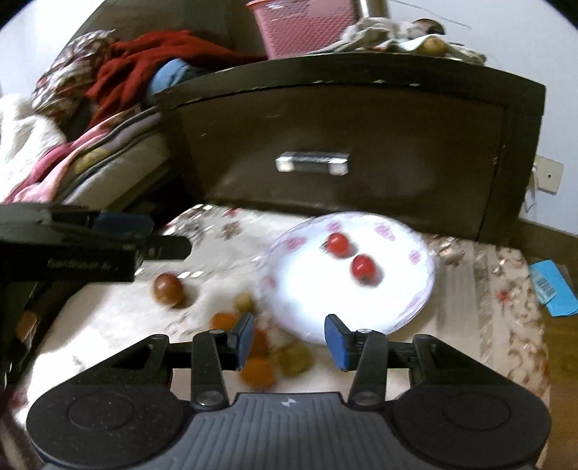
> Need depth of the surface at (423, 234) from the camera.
32.0 cm
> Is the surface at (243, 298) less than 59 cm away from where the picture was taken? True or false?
True
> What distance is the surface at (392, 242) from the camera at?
29.8 cm
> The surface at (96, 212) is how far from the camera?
17.6 cm
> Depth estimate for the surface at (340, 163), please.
29.6 cm
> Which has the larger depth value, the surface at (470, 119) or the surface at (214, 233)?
The surface at (214, 233)
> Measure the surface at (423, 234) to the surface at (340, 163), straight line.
14.3 cm
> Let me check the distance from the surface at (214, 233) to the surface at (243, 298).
16.8 cm
